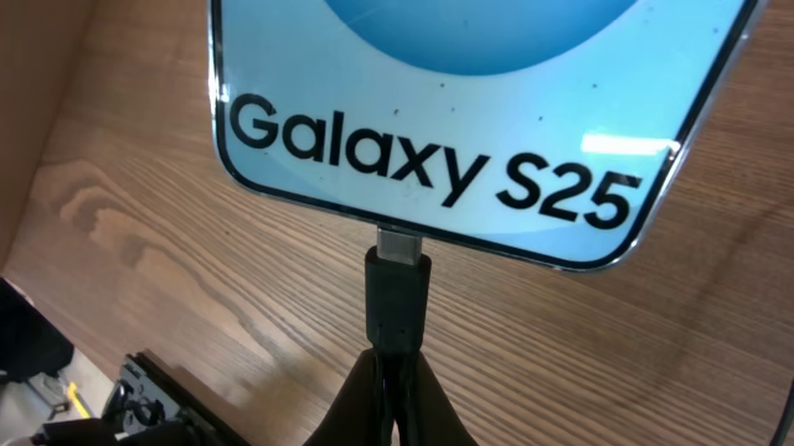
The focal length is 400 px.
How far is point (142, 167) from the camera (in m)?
0.545
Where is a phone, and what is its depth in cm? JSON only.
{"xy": [478, 123], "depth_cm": 5.6}
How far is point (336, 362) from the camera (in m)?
0.376
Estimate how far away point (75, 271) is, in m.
0.582
